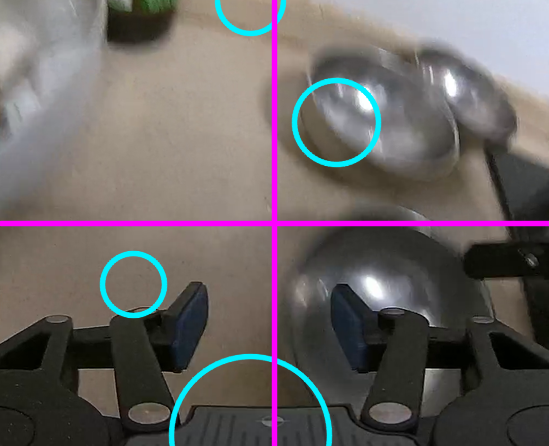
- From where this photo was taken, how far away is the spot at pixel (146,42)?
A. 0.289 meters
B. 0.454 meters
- A
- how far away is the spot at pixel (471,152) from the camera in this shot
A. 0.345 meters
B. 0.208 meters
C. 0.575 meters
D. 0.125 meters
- A
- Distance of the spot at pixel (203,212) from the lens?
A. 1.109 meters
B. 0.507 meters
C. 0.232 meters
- C
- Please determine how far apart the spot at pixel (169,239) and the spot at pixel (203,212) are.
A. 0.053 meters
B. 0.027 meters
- B
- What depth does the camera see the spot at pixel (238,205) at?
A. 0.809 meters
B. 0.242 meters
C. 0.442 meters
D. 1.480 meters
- B
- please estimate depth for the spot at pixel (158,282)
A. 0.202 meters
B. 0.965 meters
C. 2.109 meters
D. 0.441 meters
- A
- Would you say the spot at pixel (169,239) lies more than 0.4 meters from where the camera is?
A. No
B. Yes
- A
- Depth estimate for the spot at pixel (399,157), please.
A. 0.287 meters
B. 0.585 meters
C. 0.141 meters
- A
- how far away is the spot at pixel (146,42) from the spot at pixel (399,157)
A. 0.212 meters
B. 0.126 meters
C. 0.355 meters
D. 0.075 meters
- A
